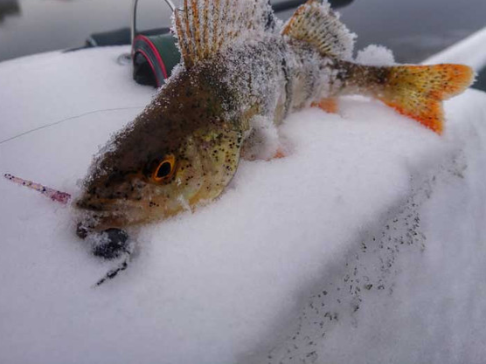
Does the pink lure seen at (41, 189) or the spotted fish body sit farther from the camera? The spotted fish body.
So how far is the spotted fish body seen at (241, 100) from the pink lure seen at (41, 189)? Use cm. Approx. 6.7 cm.
